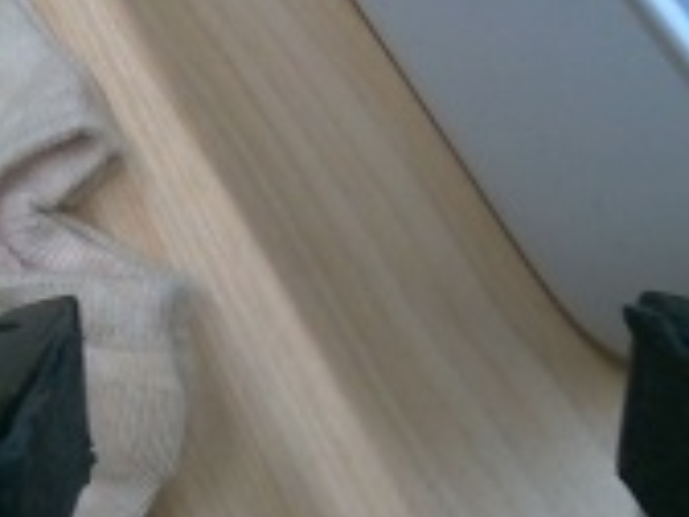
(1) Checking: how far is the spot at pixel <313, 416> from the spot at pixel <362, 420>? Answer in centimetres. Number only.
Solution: 0.9
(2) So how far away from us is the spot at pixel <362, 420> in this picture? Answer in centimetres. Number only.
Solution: 16.8
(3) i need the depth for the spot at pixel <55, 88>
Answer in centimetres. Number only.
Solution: 18.1
